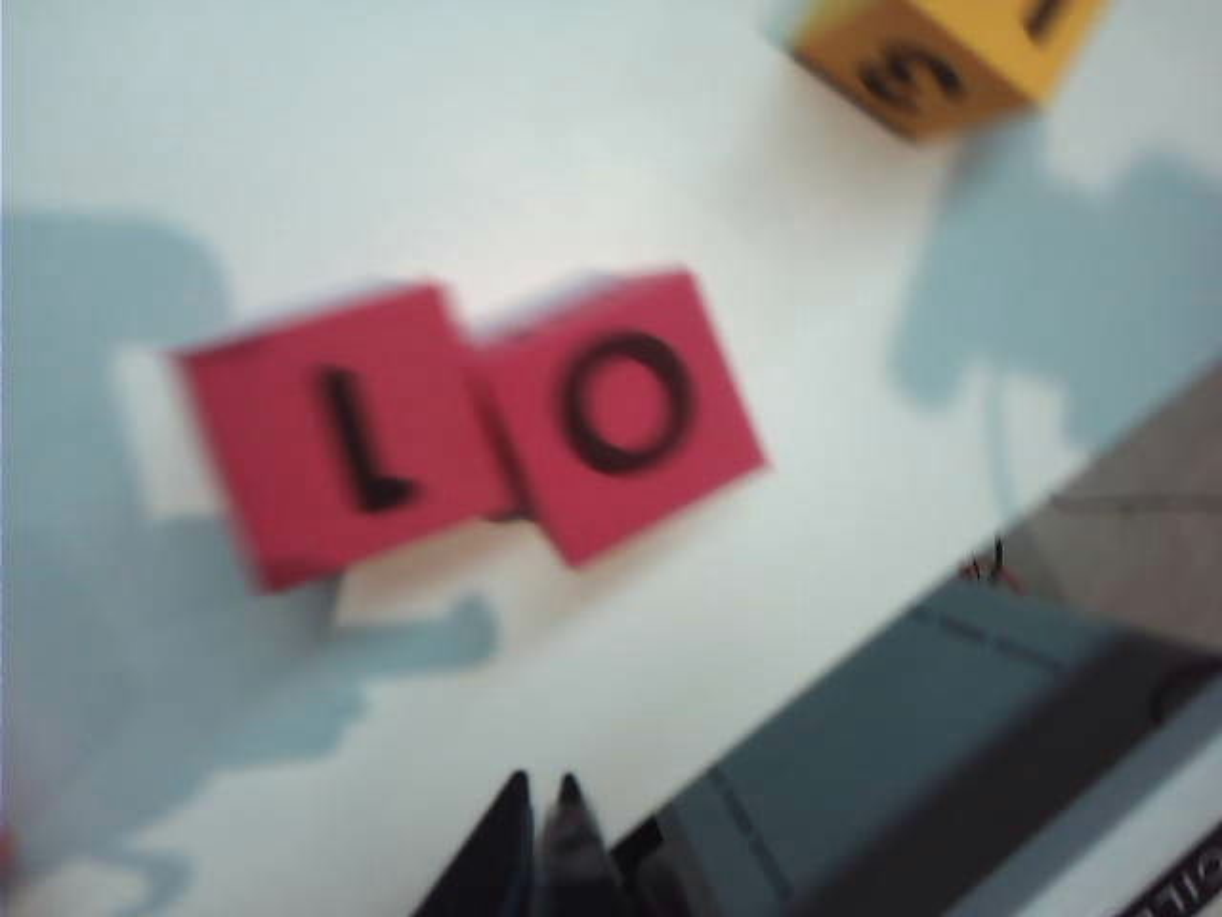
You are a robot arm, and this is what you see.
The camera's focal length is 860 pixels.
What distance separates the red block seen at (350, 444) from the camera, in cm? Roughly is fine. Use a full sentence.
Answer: The camera is separated from the red block seen at (350, 444) by 17 centimeters.
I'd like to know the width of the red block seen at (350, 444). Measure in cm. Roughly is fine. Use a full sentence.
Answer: In reality, the red block seen at (350, 444) is 5 centimeters wide.
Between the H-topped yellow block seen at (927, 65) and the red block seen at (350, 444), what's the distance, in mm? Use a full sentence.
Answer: The estimated distance from the red block seen at (350, 444) to the H-topped yellow block seen at (927, 65) is 171 millimeters.
